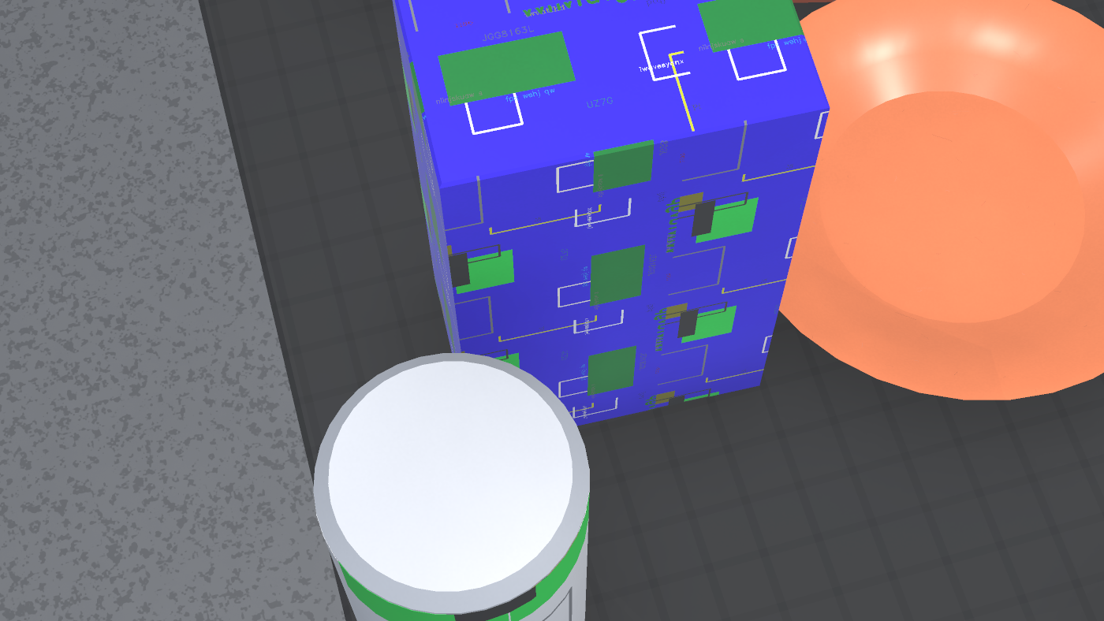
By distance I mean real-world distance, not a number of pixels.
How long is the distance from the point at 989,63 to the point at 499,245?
24.2 centimetres

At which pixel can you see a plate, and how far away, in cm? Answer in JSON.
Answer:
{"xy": [956, 196], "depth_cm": 58.6}

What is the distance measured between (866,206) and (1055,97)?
7.6cm

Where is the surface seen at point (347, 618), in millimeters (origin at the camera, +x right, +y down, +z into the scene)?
(-61, 92, 532)

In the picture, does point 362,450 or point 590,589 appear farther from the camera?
point 590,589

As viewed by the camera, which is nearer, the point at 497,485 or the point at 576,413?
the point at 497,485

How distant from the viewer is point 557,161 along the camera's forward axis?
1.328 ft

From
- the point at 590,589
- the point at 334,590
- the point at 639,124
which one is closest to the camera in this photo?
the point at 639,124

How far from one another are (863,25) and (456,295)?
8.50 inches

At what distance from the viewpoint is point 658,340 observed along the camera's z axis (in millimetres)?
510

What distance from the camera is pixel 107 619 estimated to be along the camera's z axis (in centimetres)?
116.3

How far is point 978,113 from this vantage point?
0.60m

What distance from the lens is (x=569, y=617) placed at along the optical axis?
47.3 centimetres

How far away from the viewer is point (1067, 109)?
594 millimetres

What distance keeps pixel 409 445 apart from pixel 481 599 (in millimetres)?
41

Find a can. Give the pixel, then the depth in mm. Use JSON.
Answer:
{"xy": [456, 495], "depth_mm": 418}

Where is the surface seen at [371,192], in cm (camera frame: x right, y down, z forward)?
(-6.0, -3.9, 59.3)

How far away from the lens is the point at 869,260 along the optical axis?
57.6 cm

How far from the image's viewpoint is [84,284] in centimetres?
126.7
